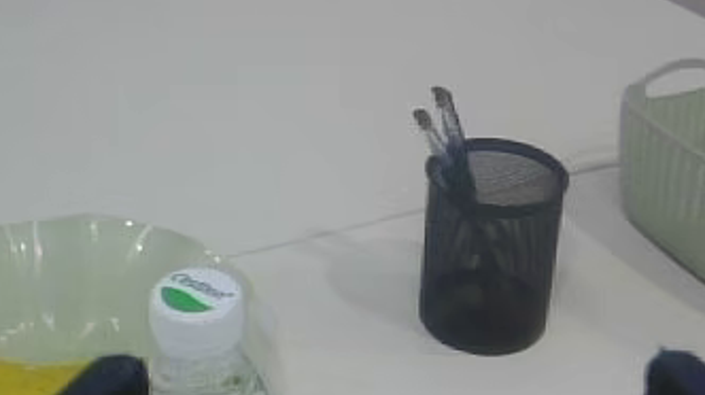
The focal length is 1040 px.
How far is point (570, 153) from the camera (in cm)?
86.2
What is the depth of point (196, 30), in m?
1.053
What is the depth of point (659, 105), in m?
0.771
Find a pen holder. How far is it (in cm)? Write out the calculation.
Pixel: (489, 255)
Endpoints: (487, 354), (500, 140)
Size in pixels = √((500 − 487)² + (354 − 140)²) = 214 px
Physical size ≈ 13.1 cm
Depth = focal length × physical size ÷ size in pixels = 1040 × 13.1 ÷ 214 = 63.7 cm
